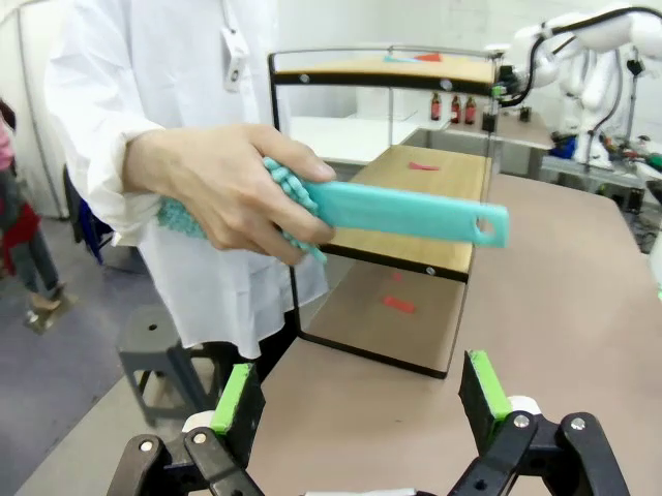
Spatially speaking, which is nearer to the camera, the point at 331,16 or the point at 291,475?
the point at 291,475

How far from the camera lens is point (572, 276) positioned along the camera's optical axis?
0.598m

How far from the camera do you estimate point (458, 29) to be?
272.8cm

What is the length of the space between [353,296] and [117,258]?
221.2 centimetres

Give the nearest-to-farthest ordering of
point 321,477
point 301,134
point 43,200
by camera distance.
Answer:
point 321,477, point 301,134, point 43,200

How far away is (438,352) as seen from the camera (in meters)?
0.475

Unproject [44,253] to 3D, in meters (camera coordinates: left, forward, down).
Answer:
(1.719, 1.741, -0.006)

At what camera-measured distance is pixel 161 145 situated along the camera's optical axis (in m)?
0.260

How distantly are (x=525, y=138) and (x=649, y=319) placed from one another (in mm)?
1558

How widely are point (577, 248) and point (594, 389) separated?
1.247 ft

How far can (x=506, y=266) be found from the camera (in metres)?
0.635

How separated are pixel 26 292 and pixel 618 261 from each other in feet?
9.757

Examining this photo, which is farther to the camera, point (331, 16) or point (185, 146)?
point (331, 16)

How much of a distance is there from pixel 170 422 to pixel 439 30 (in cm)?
339.3

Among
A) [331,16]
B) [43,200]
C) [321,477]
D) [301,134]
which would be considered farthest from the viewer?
[43,200]

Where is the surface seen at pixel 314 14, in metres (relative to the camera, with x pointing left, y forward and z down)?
(0.145, 2.147, -1.597)

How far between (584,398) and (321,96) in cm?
229.0

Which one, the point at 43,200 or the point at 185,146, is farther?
the point at 43,200

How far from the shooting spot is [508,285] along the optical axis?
58.8 cm

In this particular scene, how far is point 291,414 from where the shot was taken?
403 millimetres

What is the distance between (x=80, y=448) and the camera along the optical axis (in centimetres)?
110.7

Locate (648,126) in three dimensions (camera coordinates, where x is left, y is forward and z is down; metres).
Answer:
(-2.769, 2.361, -1.141)

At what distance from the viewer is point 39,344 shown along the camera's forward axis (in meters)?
1.537
